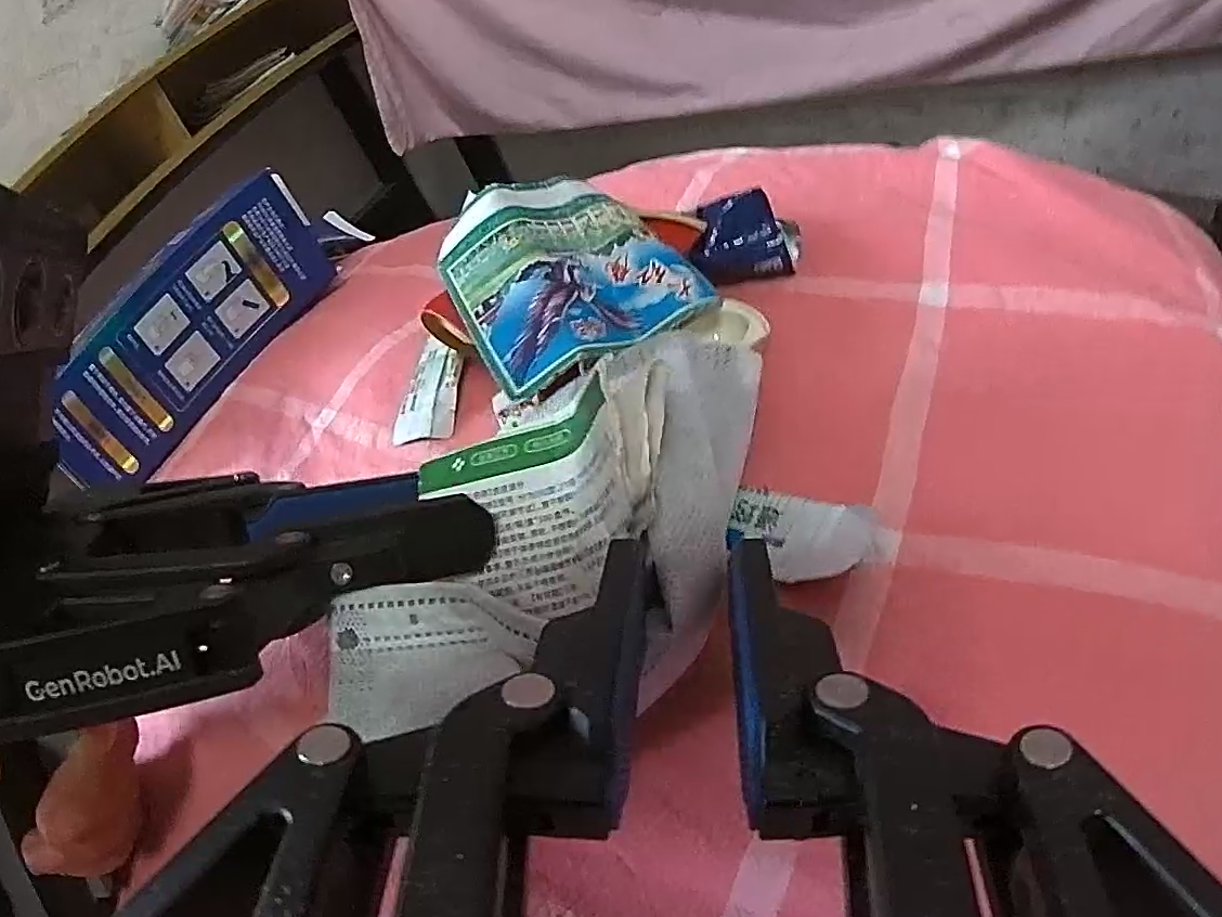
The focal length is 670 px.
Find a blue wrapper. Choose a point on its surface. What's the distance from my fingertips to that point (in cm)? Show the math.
Where the fingertips would meet: pixel (686, 581), depth: about 12.9 cm
Blue wrapper: pixel (743, 244), depth: about 22.3 cm
Forward = object depth - fingertip depth = 22.3 - 12.9 = 9.4 cm
Right of the fingertips: about 2.0 cm
Down from the fingertips: about -8.9 cm
Straight-line distance = sqrt(forward^2 + right^2 + down^2) = sqrt(9.4^2 + 2.0^2 + (-8.9)^2) = 13.1 cm
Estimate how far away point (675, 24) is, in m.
0.888
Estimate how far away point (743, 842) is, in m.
0.104
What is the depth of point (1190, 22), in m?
0.587
